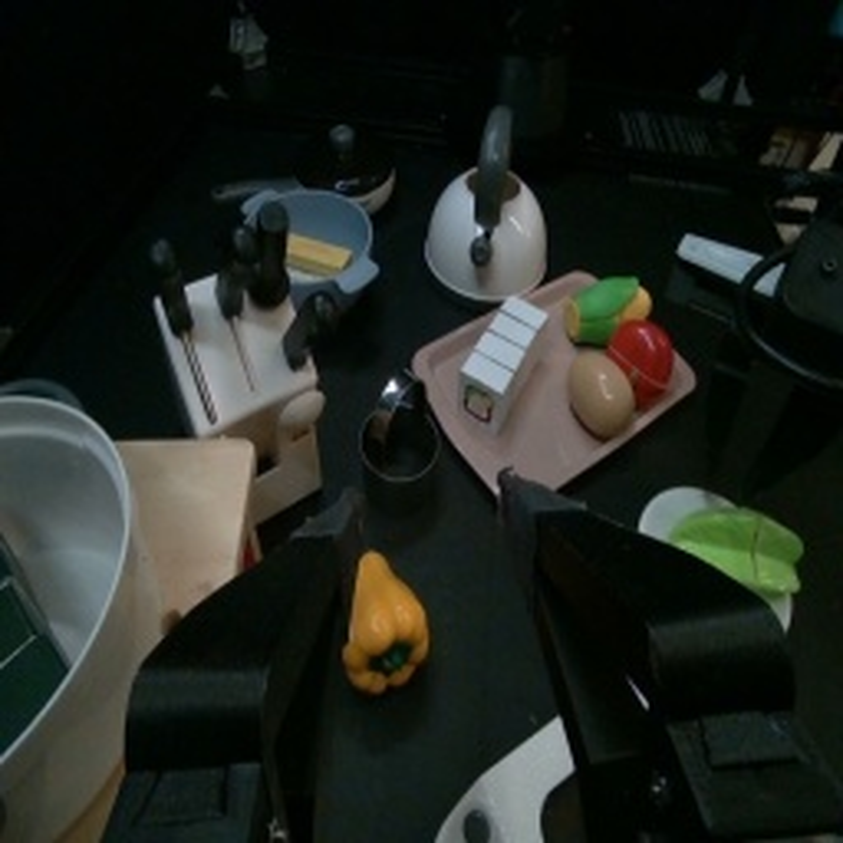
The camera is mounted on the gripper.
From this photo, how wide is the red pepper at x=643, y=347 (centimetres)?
Somewhere near 3.8 cm.
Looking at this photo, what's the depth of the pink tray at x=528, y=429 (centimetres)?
Depth: 41.7 cm.
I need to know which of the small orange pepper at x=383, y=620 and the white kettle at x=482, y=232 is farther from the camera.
The white kettle is further away.
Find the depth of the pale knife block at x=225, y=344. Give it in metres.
That's 0.278 m.
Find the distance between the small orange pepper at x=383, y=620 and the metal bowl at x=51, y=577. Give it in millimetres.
151 mm or so.
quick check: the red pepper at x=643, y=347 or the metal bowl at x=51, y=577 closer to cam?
The metal bowl is closer to the camera.
